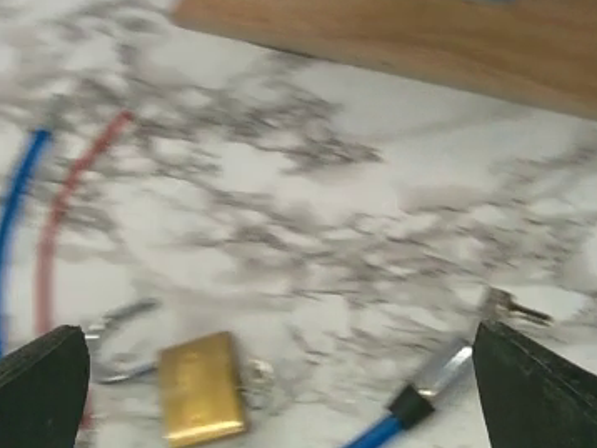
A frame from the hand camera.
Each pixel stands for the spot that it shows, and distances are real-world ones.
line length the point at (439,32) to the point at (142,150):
24.4 centimeters.
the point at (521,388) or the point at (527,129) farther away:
The point at (527,129).
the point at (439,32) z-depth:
47.3 centimeters.
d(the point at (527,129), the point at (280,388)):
23.5 centimeters.
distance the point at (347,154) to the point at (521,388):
35.7 centimeters.
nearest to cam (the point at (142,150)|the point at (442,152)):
The point at (442,152).
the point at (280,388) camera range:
40.9 centimeters.
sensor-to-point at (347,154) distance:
46.7 centimeters.
